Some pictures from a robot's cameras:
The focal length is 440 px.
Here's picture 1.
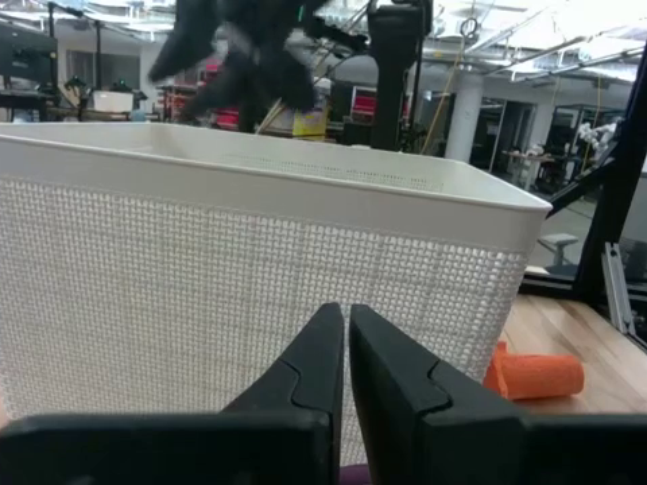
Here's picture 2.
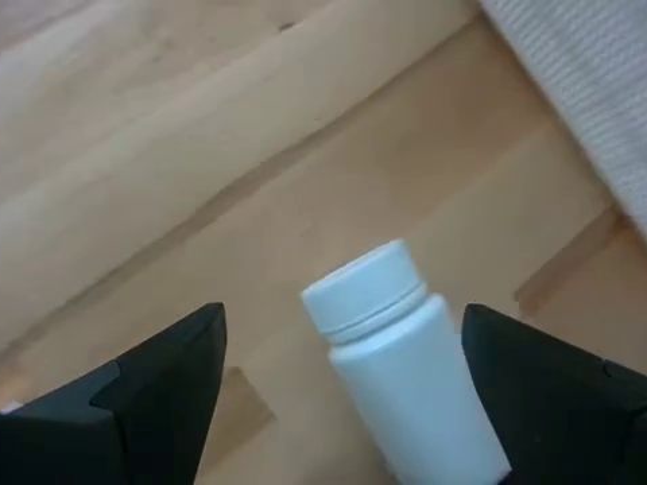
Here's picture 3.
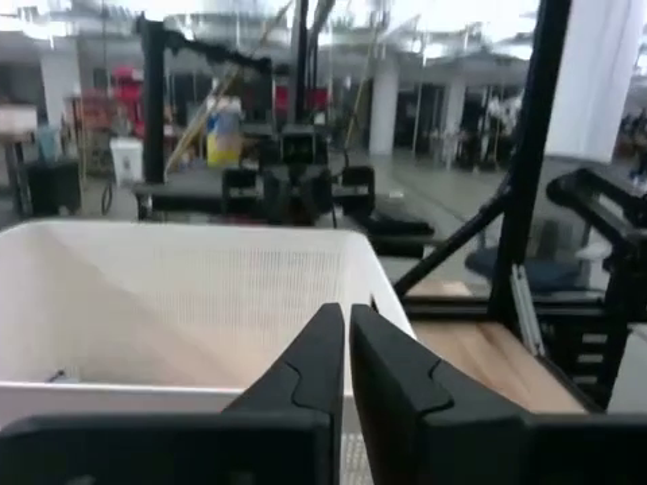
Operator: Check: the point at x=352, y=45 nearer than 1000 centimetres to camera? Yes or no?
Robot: yes
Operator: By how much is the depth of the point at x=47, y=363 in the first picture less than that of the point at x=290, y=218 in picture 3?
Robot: 26 centimetres
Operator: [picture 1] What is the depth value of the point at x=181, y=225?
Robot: 24 centimetres
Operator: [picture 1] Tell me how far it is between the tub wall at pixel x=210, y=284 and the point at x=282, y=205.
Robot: 7 centimetres
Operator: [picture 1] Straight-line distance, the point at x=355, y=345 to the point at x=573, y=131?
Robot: 536 centimetres
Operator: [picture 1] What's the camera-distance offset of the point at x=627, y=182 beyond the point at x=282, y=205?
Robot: 51 centimetres
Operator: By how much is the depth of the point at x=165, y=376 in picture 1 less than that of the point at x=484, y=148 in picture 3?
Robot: 443 centimetres
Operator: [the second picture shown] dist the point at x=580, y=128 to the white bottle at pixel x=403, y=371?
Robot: 11 centimetres
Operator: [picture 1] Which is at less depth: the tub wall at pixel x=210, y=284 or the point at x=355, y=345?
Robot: the point at x=355, y=345
